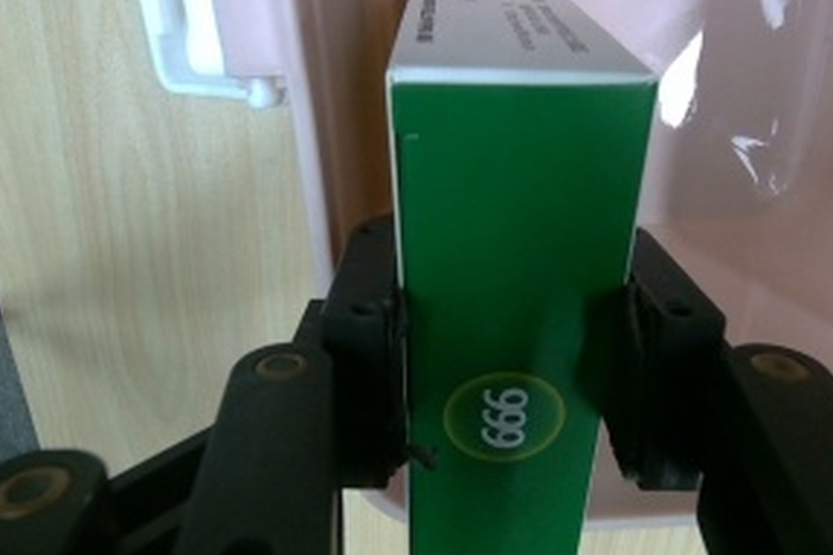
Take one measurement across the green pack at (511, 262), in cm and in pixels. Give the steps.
True span ≈ 2.9 cm
Edges: (401, 262), (628, 262)
Span in pixels = 628 - 401 = 227 px
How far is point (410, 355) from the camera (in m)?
0.085
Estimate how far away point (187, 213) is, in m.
0.235
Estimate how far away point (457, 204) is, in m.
0.077
